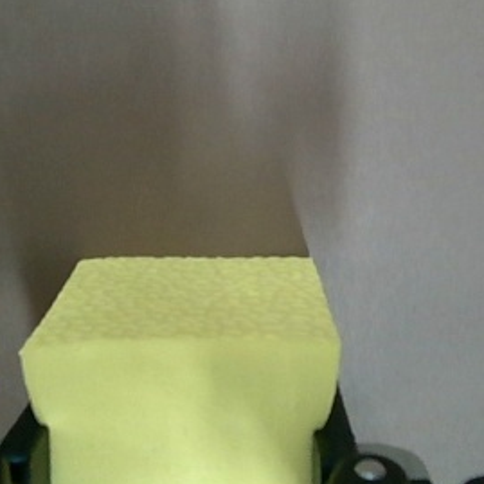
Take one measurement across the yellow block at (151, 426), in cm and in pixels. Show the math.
Physical size ≈ 5.0 cm
Opposite edges: (48, 427), (321, 425)
Size in the image = √((321 − 48)² + (427 − 425)²) = 273 px
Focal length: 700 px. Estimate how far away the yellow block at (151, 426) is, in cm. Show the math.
Distance = focal length × physical size ÷ size in the image = 700 × 5.0 ÷ 273 = 12.8 cm
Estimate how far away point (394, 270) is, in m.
0.188
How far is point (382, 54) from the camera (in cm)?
17.1
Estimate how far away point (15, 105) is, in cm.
16.8
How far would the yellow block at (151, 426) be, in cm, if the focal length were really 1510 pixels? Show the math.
Distance = focal length × physical size ÷ size in the image = 1510 × 5.0 ÷ 273 = 27.7 cm
